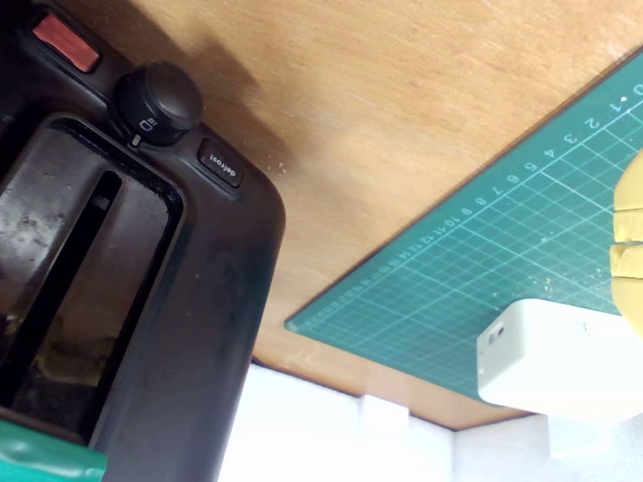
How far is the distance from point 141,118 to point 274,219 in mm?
99

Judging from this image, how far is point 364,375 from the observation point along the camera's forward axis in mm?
639

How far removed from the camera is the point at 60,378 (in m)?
0.190

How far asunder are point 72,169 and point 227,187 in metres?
0.081

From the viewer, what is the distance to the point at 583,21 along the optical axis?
233 millimetres

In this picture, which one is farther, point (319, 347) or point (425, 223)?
point (319, 347)

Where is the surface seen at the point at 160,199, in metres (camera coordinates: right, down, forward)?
(-0.079, -0.020, 0.246)

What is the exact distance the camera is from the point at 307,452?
0.635 meters

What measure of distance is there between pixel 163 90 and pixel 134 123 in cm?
2.1

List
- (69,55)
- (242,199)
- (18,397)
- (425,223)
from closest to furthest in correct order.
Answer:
(18,397), (69,55), (242,199), (425,223)

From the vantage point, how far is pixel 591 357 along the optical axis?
0.395 metres

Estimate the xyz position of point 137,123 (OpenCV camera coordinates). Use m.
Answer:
(-0.086, -0.055, 0.236)

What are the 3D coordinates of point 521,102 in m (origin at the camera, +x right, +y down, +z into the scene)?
(0.110, -0.076, 0.274)

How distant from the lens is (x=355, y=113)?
0.985ft

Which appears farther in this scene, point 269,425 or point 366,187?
point 269,425

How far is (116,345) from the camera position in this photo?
0.688 ft

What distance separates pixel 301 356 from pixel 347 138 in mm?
371

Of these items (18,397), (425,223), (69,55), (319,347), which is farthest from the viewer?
(319,347)

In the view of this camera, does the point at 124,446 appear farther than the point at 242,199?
No

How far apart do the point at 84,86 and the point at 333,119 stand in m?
0.139

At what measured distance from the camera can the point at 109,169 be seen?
0.230 m

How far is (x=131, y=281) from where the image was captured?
223mm

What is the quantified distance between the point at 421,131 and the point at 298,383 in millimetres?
462
